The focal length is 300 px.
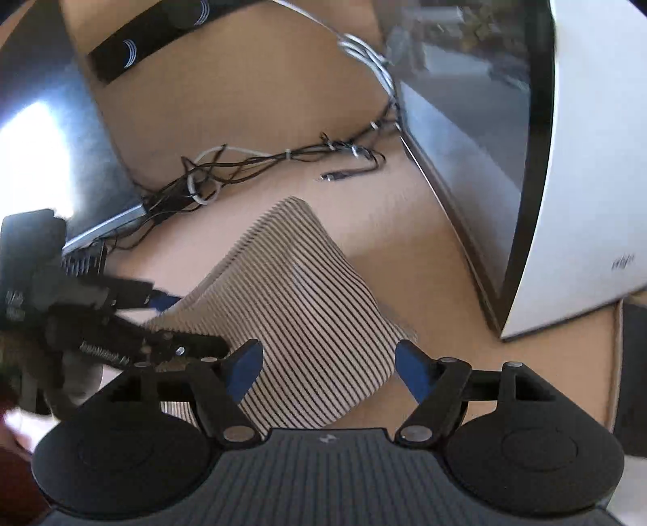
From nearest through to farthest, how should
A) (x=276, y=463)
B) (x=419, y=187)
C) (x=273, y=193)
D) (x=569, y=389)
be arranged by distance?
(x=276, y=463) → (x=569, y=389) → (x=419, y=187) → (x=273, y=193)

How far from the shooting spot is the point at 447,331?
217 millimetres

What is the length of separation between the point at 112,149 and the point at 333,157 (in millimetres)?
330

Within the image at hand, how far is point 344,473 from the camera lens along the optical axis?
4.5cm

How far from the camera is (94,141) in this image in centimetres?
26.9

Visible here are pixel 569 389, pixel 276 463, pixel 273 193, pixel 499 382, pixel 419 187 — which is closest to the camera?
pixel 276 463

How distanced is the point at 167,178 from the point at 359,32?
1.494ft

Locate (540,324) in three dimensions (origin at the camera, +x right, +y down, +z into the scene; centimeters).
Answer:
(15.7, 3.2, 18.1)

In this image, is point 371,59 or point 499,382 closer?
point 499,382

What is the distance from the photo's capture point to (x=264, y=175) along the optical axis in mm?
458

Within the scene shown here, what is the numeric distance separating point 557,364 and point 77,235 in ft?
1.98

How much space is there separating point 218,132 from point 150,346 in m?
0.44

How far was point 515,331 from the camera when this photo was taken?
0.18 meters

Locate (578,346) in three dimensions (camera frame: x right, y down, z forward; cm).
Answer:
(19.4, 5.1, 16.9)

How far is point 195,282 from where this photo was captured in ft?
1.08

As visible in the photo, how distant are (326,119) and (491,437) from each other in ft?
1.68

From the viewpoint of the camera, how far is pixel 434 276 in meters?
0.25

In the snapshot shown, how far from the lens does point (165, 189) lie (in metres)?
0.48

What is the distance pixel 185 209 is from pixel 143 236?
0.293 feet

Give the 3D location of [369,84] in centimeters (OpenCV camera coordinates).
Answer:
(6.8, -32.4, 41.4)

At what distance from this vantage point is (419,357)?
0.11 metres

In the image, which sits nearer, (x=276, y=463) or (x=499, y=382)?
(x=276, y=463)

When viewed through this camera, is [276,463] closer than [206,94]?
Yes
